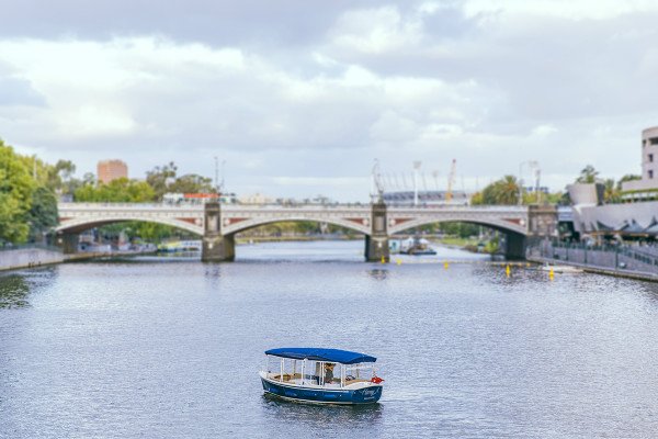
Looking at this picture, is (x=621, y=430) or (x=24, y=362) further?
(x=24, y=362)

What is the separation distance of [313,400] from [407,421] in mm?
6463

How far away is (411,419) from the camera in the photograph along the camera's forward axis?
52.6m

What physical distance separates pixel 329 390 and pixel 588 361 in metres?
23.5

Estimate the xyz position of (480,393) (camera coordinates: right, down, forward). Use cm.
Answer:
(946, 1083, 5847)

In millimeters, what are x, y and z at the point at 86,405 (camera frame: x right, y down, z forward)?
(-14408, 11025, 55656)

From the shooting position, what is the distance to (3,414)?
2100 inches

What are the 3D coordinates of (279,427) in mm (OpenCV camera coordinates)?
(-2714, 11302, 51031)

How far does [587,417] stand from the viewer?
52.8m

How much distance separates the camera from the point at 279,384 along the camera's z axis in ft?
185

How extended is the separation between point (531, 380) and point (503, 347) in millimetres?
12927

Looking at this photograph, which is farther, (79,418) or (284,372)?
(284,372)

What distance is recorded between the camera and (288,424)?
2035 inches

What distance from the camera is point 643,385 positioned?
6044 cm

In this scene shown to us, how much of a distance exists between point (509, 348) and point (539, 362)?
633 centimetres

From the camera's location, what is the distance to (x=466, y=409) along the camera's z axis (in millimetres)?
54562

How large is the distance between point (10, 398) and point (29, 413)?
148 inches

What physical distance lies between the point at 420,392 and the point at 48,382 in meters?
24.3

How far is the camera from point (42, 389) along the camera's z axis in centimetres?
5959

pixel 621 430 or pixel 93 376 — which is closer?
pixel 621 430

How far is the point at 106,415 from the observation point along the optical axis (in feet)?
175
